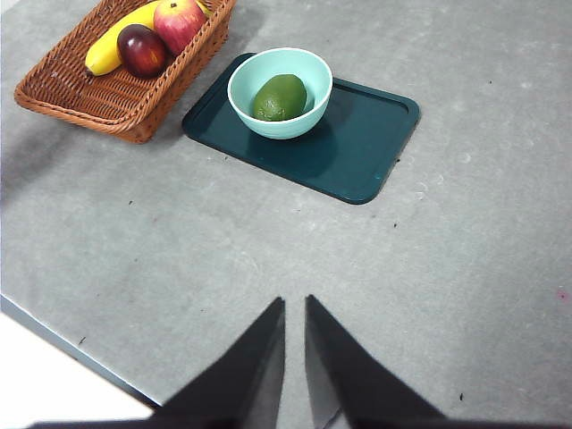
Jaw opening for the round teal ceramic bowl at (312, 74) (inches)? 4.6 in
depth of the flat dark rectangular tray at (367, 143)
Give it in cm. 47.3 cm
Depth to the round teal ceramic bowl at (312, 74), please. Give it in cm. 48.5 cm
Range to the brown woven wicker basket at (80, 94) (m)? 0.562 m
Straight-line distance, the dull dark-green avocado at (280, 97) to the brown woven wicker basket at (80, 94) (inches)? 11.8 in
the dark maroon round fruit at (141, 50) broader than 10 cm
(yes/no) No
